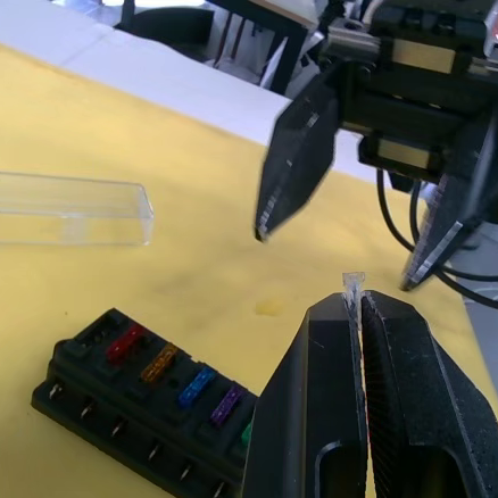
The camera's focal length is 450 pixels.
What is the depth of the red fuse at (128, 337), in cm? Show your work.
True span: about 2.1 cm
Edge pixels: (108, 360), (140, 325)
Span in pixels = sqrt((140 - 108)^2 + (360 - 325)^2) = 47 px
Distance from the camera = focal length * true span / span in pixels = 450 * 2.1 / 47 = 20.1 cm
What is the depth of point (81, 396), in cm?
18.2
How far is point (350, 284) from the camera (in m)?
0.10
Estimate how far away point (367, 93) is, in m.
0.16
